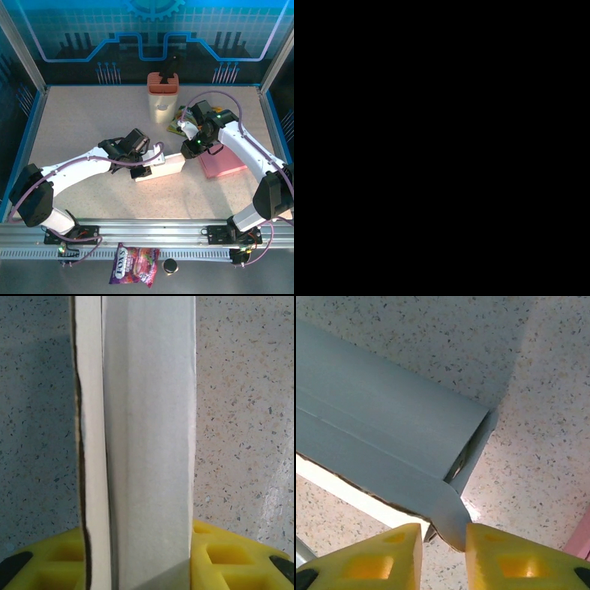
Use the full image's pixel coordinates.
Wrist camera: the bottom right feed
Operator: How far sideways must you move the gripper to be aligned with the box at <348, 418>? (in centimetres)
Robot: Relative to the jaws, the side-to-side position of the box at <348, 418> is 4.1 cm to the left.
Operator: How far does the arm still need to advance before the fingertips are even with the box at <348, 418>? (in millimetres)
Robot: Along the tool axis, the box at <348, 418> sits beyond the tool tip by 49 mm.
